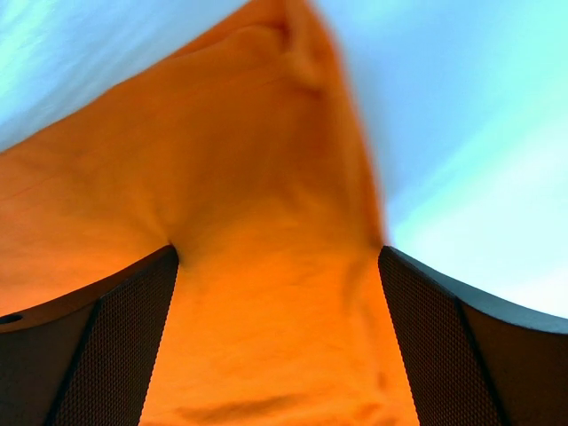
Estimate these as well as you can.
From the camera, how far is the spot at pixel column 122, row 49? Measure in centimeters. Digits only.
10.7

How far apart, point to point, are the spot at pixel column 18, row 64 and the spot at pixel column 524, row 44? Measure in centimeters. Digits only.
17.1

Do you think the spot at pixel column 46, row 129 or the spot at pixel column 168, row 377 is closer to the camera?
spot at pixel column 46, row 129

